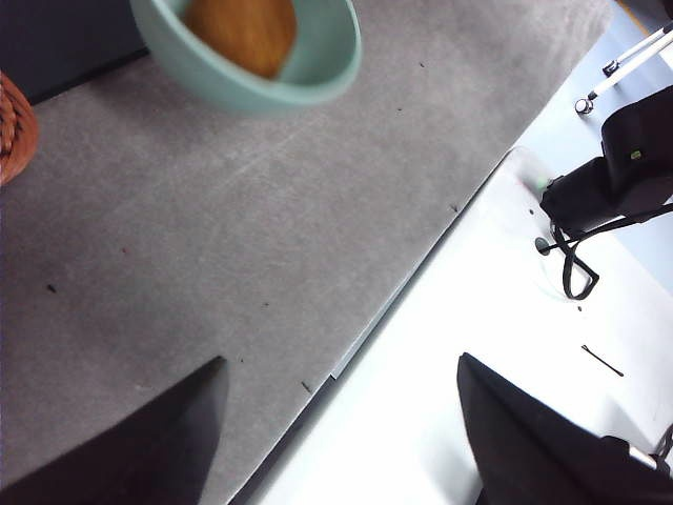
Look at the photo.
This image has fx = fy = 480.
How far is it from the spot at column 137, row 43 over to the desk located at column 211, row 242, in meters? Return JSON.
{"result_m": 0.152}
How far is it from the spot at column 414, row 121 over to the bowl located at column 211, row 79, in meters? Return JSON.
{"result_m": 0.251}
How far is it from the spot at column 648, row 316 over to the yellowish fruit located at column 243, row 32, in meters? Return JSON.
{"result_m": 0.489}
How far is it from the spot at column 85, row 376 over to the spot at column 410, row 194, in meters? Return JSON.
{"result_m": 0.279}
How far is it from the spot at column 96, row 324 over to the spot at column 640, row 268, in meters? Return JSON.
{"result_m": 0.541}
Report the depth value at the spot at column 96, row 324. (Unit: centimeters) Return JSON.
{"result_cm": 26.5}
